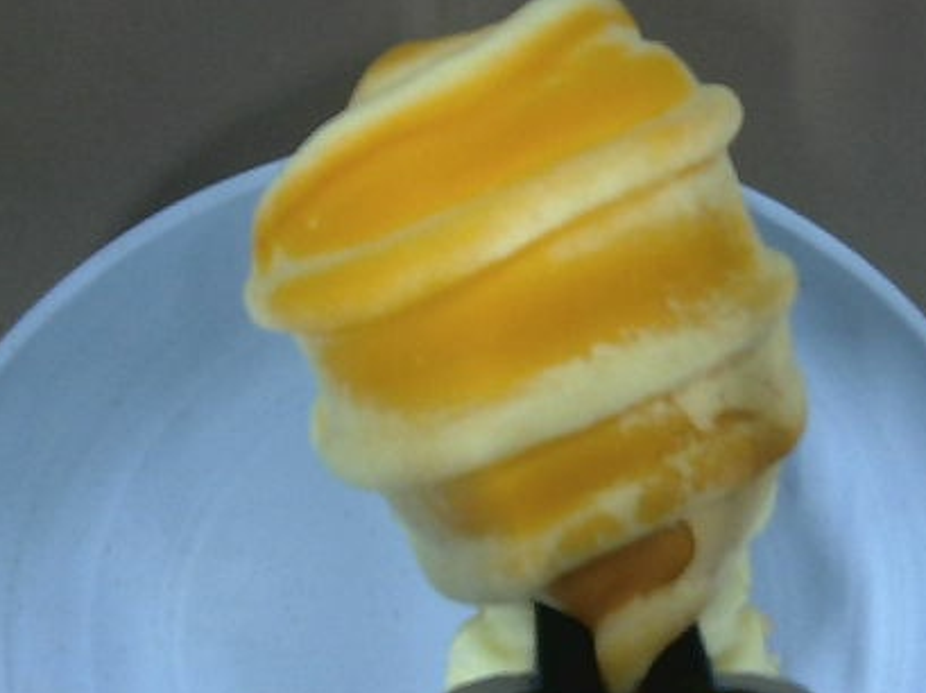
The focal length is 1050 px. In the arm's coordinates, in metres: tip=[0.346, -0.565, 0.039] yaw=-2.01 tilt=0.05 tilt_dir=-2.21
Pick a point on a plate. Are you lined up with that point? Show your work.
Plate: at (134, 592)
Where the gripper would land: (582, 535)
Offset right in the picture ~ -0.083 m
Offset up in the picture ~ -0.005 m
Picture right, in the arm's axes = (cos(yaw), sin(yaw)) = (cos(-2.01), sin(-2.01)) = (-0.425, -0.905)
Picture up, in the arm's axes = (-sin(yaw), cos(yaw)) = (0.905, -0.425)
Move = offset right * picture right + offset up * picture up = -0.083 * (-0.425, -0.905) + (-0.005) * (0.905, -0.425) = (0.031, 0.077) m
Goal = tip + move = (0.346, -0.565) + (0.031, 0.077) = (0.377, -0.488) m
Distance to move = sqrt(0.031**2 + 0.077**2) = 0.083 m
Lined up (within 0.02 m)? 0.083 >= 0.02, so no
